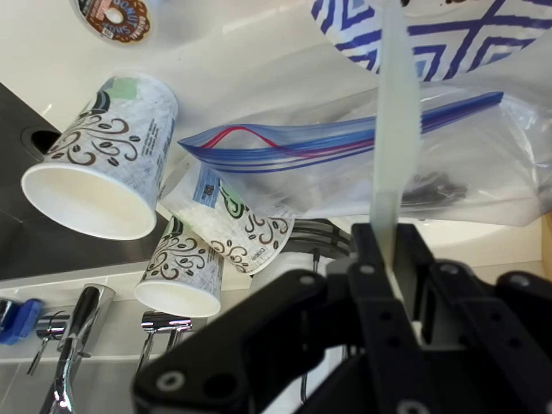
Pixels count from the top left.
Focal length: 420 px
The point at <265, 241> has a depth from the camera of 40.3 cm.
The distance from the camera to the zip bag located at <303, 152> comes out to 28.0 cm.
Of the plastic knife located at <398, 115> and the point at <438, 234>, the camera is farther from the point at <438, 234>.
The z-distance from the camera to the point at <403, 267> is 14.8 cm.
The point at <252, 79> appears at a camera distance of 33.7 cm.
The range from the camera to the point at <240, 217> is 39.3 cm.
Measured from the camera, the point at <176, 30> is 31.0 cm away.
The 3D distance between the point at <438, 234> and the plastic knife located at <398, 115> comes to 37.7 cm.
